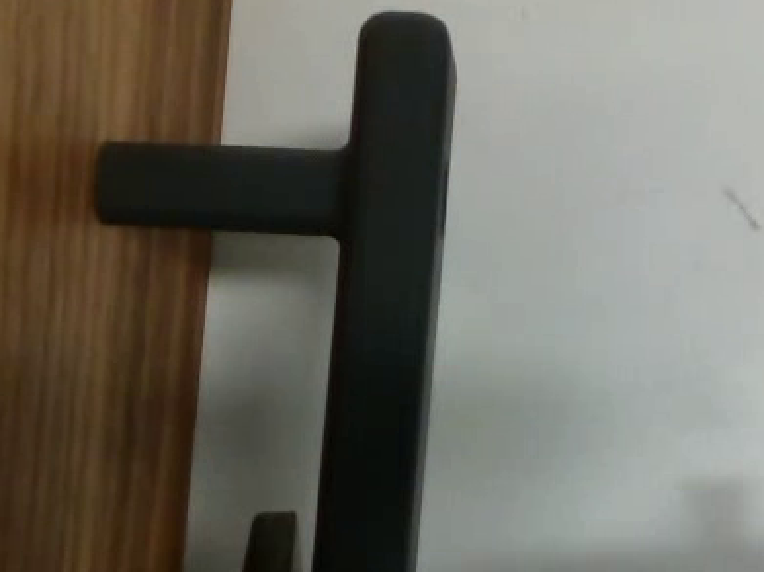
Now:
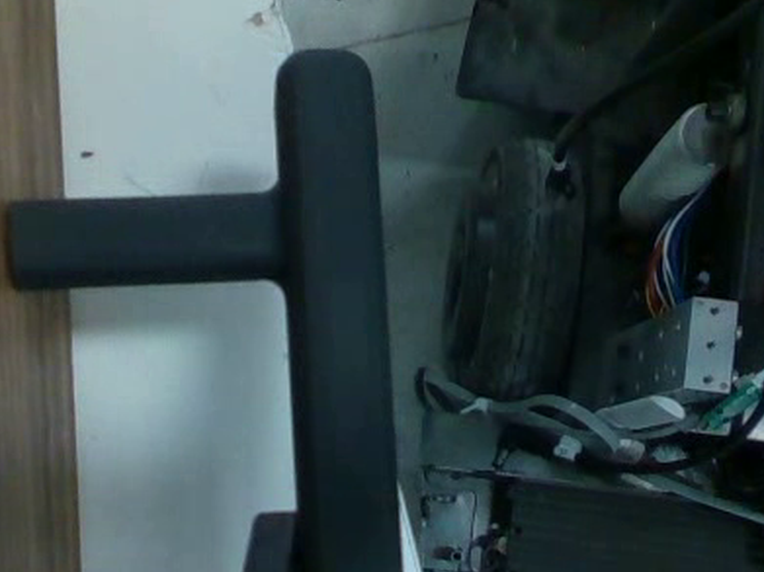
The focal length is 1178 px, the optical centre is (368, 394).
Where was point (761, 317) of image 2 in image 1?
out of view
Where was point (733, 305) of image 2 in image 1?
out of view
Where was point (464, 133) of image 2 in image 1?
out of view
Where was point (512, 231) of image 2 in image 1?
out of view
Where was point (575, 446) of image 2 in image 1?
out of view
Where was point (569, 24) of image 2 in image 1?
out of view
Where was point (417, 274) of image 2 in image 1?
out of view
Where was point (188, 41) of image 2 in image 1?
out of view
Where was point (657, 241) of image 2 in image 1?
out of view
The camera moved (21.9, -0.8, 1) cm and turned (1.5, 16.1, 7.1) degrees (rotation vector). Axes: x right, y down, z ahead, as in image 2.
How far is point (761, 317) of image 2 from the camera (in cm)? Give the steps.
In image 1: out of view, so can't triangulate
Depth by eye: about 55.4 cm
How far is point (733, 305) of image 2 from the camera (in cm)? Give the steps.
In image 1: out of view, so can't triangulate
Depth by eye: about 50.9 cm
